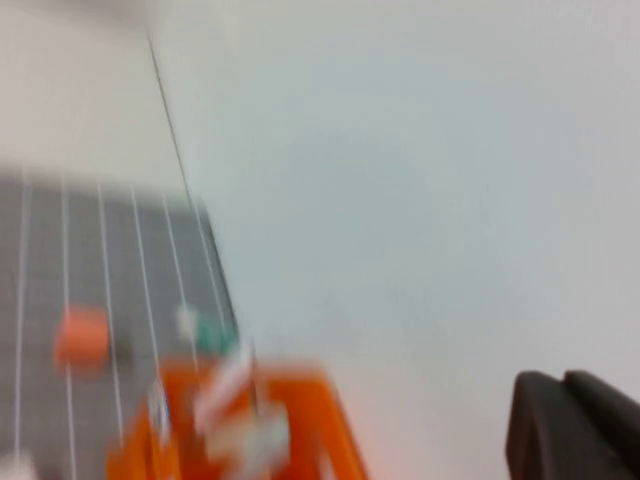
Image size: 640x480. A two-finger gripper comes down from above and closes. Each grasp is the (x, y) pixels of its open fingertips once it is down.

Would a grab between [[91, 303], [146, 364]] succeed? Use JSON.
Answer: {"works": false, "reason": "misses"}

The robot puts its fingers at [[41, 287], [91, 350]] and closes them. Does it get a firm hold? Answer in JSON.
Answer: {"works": false, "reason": "finger_hits_object"}

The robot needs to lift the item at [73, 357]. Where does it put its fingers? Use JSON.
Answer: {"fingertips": [[42, 349], [111, 349]]}

